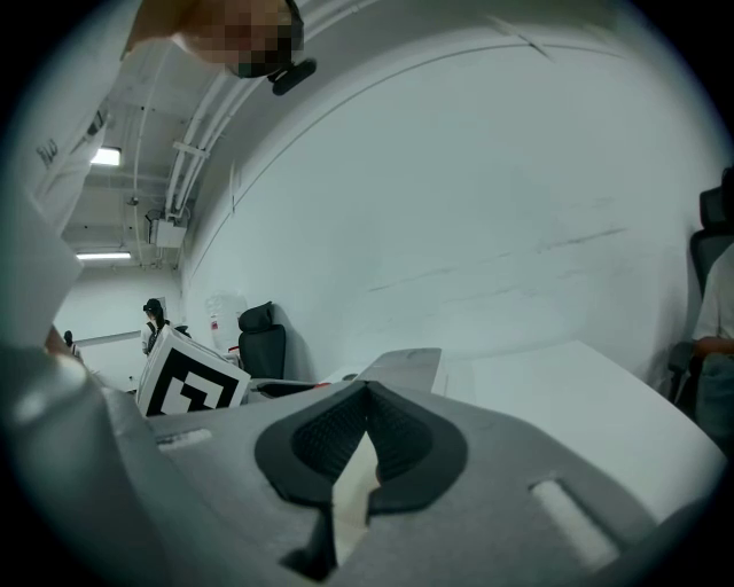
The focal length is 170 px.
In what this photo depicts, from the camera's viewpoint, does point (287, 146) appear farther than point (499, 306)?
Yes

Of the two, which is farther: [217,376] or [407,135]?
[407,135]

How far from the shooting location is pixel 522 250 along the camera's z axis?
1.406ft

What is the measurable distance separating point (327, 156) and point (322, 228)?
40.3 centimetres

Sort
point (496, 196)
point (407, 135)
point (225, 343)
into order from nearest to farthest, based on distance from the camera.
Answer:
point (496, 196) → point (407, 135) → point (225, 343)

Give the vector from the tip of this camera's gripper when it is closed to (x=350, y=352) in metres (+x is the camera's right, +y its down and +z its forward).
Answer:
(-0.075, 0.214, 0.654)

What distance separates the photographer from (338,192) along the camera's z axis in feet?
2.390

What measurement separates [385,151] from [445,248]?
0.488m

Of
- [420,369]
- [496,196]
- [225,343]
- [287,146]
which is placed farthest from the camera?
[225,343]

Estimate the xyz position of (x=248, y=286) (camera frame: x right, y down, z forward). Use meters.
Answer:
(-0.911, -0.060, 1.160)

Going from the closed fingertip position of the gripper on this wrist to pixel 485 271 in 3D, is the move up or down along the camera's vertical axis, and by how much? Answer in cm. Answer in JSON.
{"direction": "up", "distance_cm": 12.6}

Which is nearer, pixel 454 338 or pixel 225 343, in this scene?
pixel 454 338

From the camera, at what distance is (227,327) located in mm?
1078

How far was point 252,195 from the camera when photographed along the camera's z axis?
109.5cm

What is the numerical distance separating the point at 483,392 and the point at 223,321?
1.546m

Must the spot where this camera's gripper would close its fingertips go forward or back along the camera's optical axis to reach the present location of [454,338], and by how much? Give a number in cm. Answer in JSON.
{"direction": "forward", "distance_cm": 44.3}

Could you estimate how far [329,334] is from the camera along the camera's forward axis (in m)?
0.807

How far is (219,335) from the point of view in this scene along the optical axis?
103.8 centimetres

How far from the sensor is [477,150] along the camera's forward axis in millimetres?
451

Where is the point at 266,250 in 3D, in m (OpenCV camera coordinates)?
(-0.661, -0.282, 1.013)

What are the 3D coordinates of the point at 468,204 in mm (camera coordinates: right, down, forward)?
(336, -300, 495)

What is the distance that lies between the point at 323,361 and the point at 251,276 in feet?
2.739

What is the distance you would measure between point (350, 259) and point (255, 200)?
1.022m

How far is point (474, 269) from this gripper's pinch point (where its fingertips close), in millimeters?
549

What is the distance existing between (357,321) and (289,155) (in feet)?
3.693

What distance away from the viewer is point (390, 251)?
640mm

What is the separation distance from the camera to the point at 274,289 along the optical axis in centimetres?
99.2
